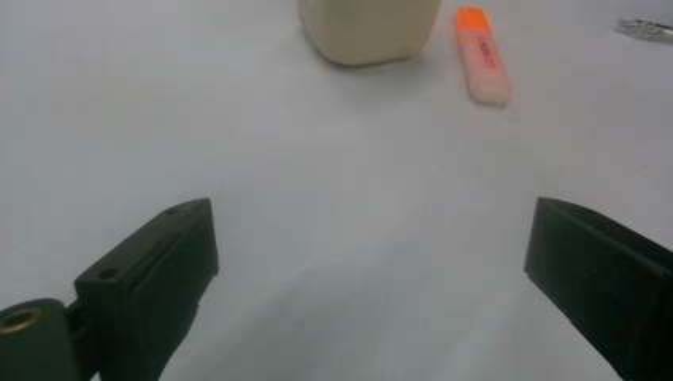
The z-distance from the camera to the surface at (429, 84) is 23 cm.
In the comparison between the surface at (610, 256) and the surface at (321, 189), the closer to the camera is the surface at (610, 256).
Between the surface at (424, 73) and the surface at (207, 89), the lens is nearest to the surface at (207, 89).
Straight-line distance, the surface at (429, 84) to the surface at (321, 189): 12 cm.
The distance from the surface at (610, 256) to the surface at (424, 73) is 20 cm.
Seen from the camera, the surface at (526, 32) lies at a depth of 30 cm.
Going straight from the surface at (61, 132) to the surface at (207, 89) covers 8 cm.
